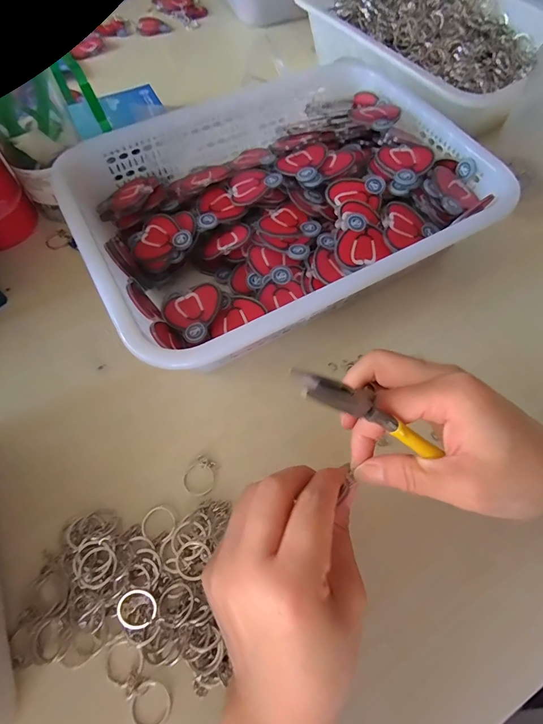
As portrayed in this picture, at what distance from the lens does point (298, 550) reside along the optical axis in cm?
15.8

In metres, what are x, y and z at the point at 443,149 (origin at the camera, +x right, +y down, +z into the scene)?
(0.169, -0.209, 0.373)

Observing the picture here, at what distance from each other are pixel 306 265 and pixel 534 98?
0.302 metres

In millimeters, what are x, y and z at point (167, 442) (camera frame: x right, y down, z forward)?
(-86, 66, 313)

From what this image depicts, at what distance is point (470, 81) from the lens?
17.44 inches

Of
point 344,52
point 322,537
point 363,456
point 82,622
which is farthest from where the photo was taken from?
point 344,52

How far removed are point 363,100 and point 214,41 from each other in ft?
1.227

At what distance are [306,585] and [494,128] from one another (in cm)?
48.2

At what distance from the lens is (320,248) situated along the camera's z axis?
330 mm

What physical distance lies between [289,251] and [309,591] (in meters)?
0.267

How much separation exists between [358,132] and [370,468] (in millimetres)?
344

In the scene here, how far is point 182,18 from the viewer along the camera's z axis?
2.034 ft

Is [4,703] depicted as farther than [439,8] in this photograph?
No

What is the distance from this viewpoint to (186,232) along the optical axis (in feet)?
1.157

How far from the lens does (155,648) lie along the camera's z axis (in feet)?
0.792

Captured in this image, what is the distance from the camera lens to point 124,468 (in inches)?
11.92

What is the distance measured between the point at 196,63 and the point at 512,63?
475mm

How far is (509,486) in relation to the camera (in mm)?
174

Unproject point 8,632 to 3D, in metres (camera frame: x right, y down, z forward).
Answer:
(-0.170, 0.175, 0.246)

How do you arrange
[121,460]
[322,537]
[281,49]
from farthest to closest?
1. [281,49]
2. [121,460]
3. [322,537]

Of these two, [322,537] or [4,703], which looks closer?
[322,537]

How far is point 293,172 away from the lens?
37.1 cm

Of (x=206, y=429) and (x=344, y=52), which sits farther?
(x=344, y=52)
